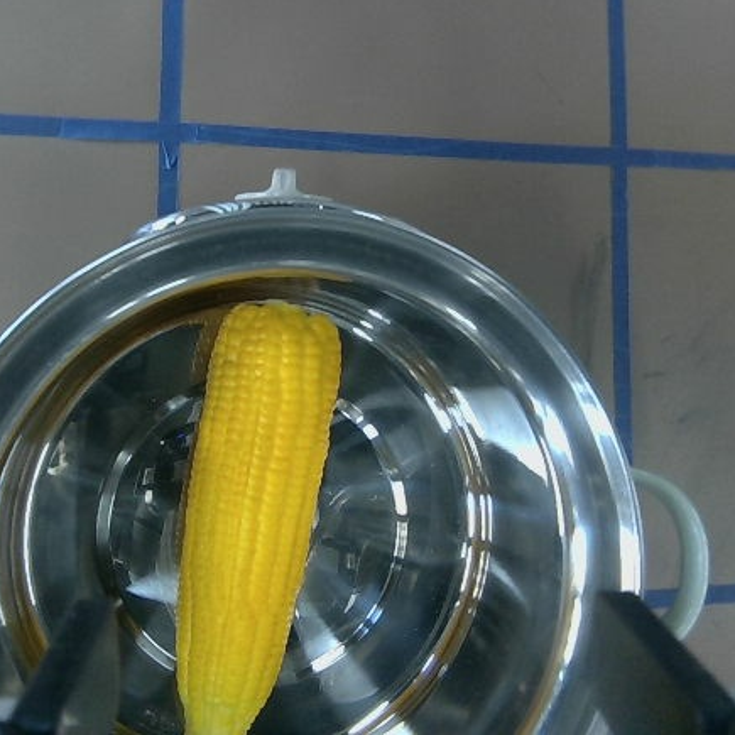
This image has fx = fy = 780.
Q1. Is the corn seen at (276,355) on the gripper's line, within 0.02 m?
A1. no

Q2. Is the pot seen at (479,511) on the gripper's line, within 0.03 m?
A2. no

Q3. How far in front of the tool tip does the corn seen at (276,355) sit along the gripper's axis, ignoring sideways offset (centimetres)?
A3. 13.1 cm

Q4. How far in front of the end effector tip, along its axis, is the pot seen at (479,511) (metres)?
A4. 0.155 m

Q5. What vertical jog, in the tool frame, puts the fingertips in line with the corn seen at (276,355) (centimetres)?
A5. 3.5 cm up

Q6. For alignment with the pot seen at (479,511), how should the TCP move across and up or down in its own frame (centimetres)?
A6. 6.6 cm right and 3.2 cm down

